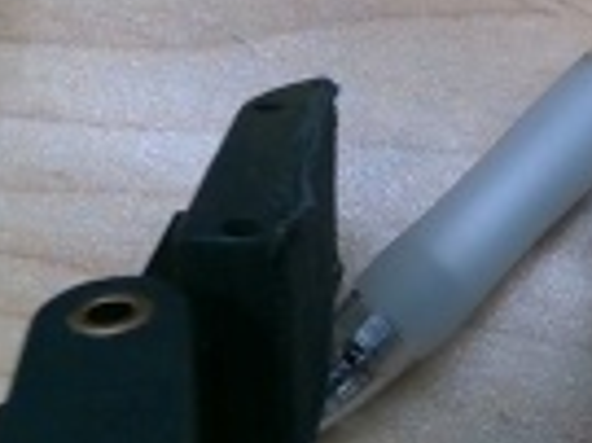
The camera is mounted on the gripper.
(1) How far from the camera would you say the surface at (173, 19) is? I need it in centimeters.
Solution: 12.8
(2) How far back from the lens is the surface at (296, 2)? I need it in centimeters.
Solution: 12.8
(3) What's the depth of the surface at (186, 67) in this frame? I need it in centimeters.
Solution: 12.5
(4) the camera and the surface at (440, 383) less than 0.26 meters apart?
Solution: Yep.
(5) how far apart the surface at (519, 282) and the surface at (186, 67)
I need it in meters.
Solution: 0.051
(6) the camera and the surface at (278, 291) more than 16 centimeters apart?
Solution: Nope.
